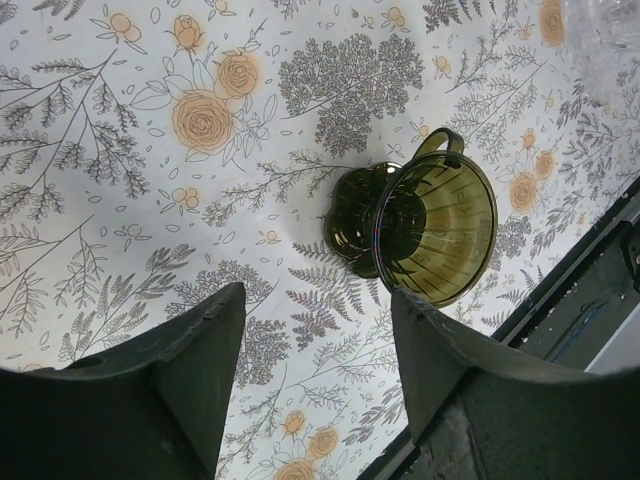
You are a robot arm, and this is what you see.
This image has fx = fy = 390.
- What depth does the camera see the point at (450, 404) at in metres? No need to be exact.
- About 0.08 metres.
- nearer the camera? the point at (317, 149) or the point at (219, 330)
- The point at (219, 330).
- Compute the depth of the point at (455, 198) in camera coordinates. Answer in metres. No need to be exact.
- About 0.29 metres.
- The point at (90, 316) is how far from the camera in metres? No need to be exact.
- About 0.25 metres.
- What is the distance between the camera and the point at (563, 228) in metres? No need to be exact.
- About 0.45 metres.
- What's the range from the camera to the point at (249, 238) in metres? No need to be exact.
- About 0.29 metres.
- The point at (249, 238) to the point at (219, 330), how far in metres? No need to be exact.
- About 0.18 metres.
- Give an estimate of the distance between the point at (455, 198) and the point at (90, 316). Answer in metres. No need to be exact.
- About 0.26 metres.
